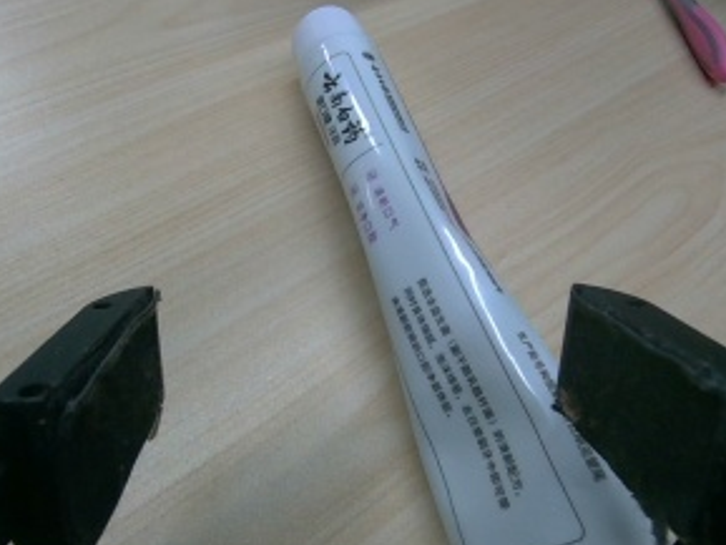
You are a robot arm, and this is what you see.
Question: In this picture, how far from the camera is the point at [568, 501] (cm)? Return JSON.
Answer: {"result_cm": 10.1}

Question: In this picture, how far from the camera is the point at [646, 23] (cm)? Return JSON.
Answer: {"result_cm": 28.1}

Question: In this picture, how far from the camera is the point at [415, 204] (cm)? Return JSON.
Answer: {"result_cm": 14.4}

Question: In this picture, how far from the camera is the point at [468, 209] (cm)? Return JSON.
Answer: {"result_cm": 18.8}

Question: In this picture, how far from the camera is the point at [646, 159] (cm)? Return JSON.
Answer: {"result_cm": 21.8}

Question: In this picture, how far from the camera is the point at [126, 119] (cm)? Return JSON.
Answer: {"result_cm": 18.7}

